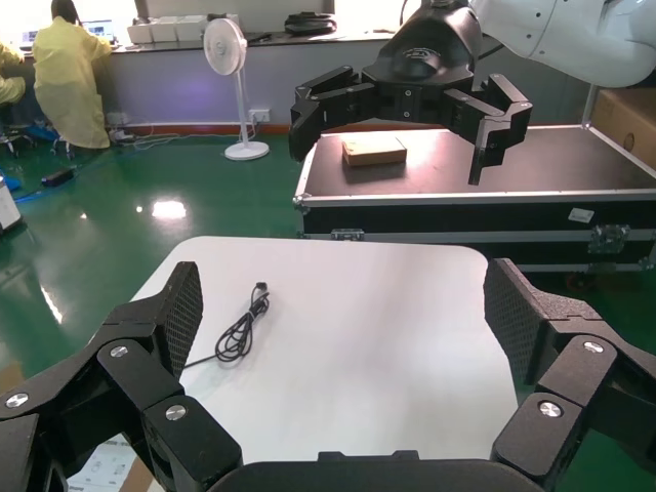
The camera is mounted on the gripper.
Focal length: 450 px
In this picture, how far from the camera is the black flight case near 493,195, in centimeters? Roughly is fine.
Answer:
153 centimeters or so.
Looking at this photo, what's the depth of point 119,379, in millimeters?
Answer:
The camera is 94 millimeters from point 119,379.
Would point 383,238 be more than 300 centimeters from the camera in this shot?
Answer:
no
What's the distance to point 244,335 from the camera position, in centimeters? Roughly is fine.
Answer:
About 61 centimeters.
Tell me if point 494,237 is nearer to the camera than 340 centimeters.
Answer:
yes
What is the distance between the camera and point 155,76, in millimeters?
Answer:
3314 millimeters, roughly.
